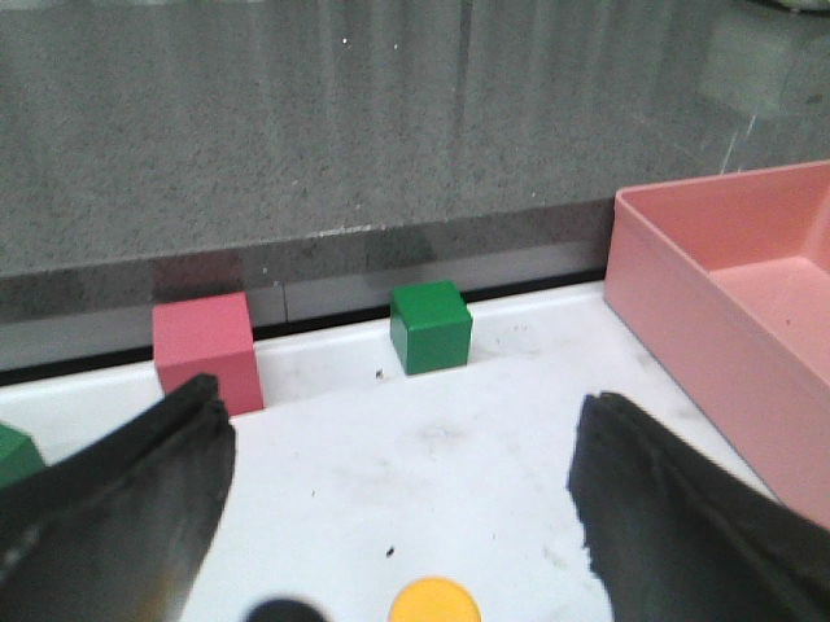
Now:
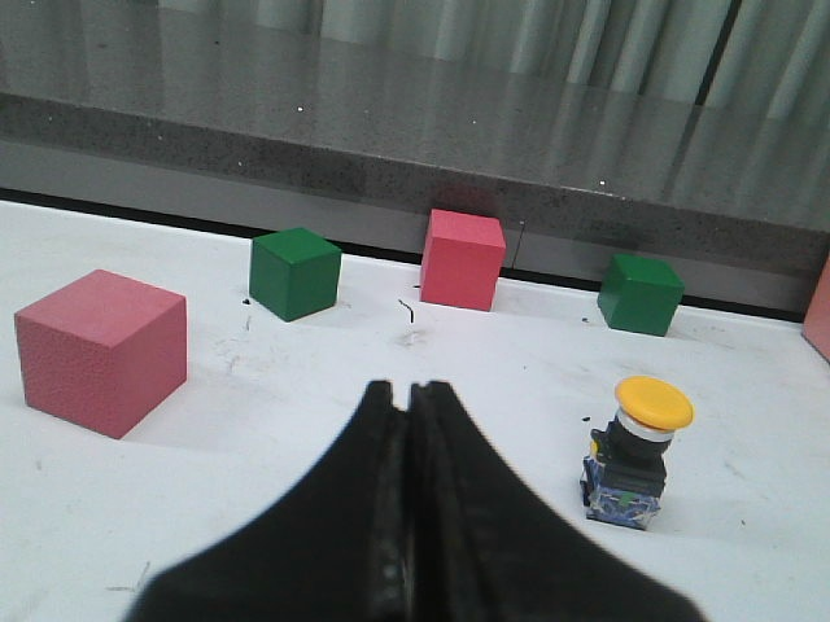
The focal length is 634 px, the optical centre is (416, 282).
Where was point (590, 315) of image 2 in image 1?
[384, 363]
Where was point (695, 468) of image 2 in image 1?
[514, 577]
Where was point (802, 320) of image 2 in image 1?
[603, 278]
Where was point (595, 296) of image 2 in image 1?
[387, 326]
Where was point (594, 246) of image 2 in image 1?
[370, 279]
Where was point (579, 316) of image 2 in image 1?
[371, 371]
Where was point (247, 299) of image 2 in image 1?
out of view
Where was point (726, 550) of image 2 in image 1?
out of view
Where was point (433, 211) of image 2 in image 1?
[156, 312]
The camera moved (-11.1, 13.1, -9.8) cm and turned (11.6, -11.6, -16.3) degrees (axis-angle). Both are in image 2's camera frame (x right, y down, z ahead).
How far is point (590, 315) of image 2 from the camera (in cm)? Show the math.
Same point in image 1: (384, 363)
Lens distortion: small
With the camera's turn undone = (384, 363) rotated by (-11.6, 11.6, 16.3) degrees = (472, 504)
Shift in y = 504 - 315 = 189 px
Pixels from centre = 504 - 282 = 222 px
Depth = (focal length · move down - pixels from centre · move ahead) / shift = (634 · 13.1 - 222 · (-9.8)) / 189 = (8305.4 - (-2175.6)) / 189 = 10481 / 189 = 55.5 cm
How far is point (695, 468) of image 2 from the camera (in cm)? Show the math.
Same point in image 1: (514, 577)
Lens distortion: small
With the camera's turn undone = (514, 577) rotated by (-11.6, 11.6, 16.3) degrees = (548, 808)
Shift in y = 808 - 468 = 340 px
Pixels from centre = 808 - 282 = 526 px
Depth = (focal length · move down - pixels from centre · move ahead) / shift = (634 · 13.1 - 526 · (-9.8)) / 340 = (8305.4 - (-5154.8)) / 340 = 13460.2 / 340 = 39.6 cm
